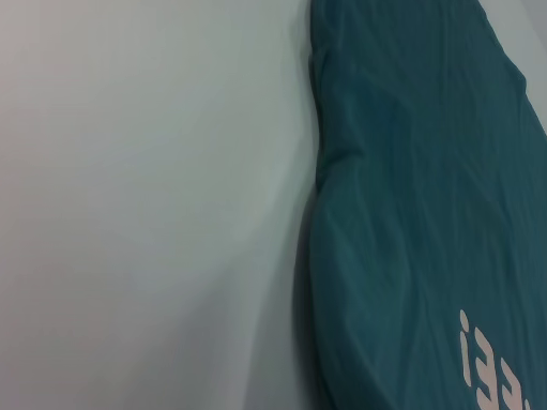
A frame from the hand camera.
[request] Which is the more distant of the white table at (x=123, y=185) and the blue shirt at (x=432, y=173)?
[reply] blue shirt
[request] Say how far the blue shirt at (x=432, y=173) is from the white table at (x=123, y=185). Report lengths in inches. Round it.
[reply] 11
[request] please estimate depth for the point at (x=117, y=345)
Report lengths in inches. Round it.
[reply] 7
[request] Along the viewing direction, how far away is the point at (x=142, y=166)? Report lengths in inches. Round it.
[reply] 8
